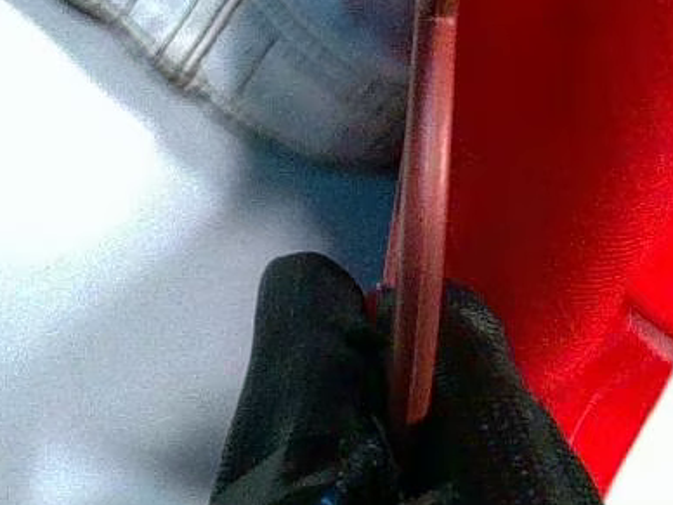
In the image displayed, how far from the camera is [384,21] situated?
18.2 cm

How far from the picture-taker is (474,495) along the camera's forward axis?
59 mm

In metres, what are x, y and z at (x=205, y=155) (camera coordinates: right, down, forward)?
(-0.037, -0.027, 0.194)

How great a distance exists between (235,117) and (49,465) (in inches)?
4.21

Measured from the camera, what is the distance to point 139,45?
192mm

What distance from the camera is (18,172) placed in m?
0.164

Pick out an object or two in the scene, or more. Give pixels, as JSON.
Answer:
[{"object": "hanger", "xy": [424, 217]}]

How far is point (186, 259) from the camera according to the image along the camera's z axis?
17.6 cm

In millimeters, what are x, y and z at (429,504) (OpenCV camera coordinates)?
(8, 21, 60)

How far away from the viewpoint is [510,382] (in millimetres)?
67

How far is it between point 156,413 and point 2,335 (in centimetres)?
3.6

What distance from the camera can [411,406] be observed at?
2.60 inches

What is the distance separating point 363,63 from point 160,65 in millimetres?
56

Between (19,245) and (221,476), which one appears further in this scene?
(19,245)

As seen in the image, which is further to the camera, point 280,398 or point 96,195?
point 96,195

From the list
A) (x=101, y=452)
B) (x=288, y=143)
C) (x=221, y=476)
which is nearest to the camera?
(x=221, y=476)

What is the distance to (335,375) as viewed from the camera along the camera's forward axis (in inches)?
2.58
